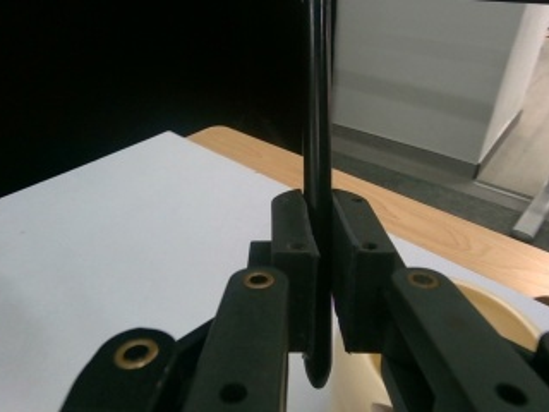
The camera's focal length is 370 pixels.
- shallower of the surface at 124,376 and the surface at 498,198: surface at 124,376
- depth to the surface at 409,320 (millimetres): 62
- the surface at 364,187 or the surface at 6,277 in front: surface at 6,277
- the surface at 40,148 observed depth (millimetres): 754
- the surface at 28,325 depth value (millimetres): 304
